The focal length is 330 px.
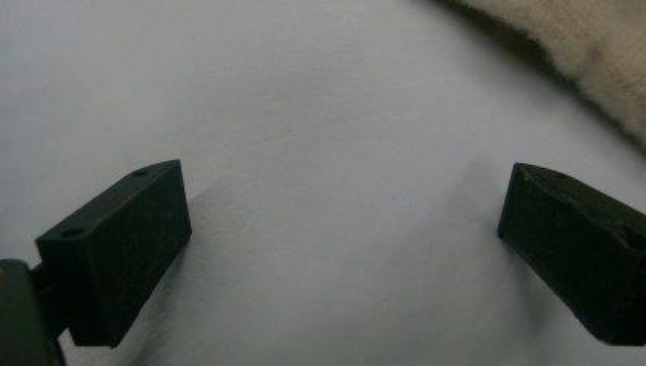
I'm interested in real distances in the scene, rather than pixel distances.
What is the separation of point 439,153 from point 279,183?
54 millimetres

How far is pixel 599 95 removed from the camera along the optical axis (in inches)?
4.68

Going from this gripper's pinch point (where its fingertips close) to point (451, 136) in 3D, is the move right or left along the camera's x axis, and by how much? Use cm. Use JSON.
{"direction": "right", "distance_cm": 3.4}

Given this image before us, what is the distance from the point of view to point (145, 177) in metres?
0.076

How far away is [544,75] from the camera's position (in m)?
0.126

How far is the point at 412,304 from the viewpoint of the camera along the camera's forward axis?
0.091 m

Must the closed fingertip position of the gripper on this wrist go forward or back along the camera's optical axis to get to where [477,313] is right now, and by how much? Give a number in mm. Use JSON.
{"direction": "back", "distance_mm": 21}

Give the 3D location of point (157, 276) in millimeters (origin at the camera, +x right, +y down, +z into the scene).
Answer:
(-37, 21, 74)

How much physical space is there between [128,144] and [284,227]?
0.060 meters

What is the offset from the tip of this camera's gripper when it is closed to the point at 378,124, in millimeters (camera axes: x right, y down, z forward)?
(9, -22, 3)

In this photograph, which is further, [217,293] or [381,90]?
[381,90]

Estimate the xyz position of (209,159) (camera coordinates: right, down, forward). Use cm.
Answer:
(-3.7, -0.8, 10.7)

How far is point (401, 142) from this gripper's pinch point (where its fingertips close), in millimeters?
23

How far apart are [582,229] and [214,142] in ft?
0.330

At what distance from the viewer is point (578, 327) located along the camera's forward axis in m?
0.089

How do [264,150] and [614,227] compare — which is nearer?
[614,227]

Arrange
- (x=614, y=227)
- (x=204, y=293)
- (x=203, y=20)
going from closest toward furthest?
(x=614, y=227) → (x=204, y=293) → (x=203, y=20)

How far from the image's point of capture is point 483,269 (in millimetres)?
95

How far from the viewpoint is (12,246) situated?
95 mm

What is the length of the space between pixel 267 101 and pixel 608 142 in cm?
12.1

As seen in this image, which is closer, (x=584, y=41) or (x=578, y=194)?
(x=578, y=194)

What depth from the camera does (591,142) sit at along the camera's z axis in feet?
0.376

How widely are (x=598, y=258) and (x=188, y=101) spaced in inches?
4.75

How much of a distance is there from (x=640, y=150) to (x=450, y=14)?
85 mm

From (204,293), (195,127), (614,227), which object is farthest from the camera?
(195,127)

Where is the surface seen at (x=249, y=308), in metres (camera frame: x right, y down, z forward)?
(-0.020, 0.034, 0.089)

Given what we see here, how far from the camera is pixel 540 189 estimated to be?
2.85 inches
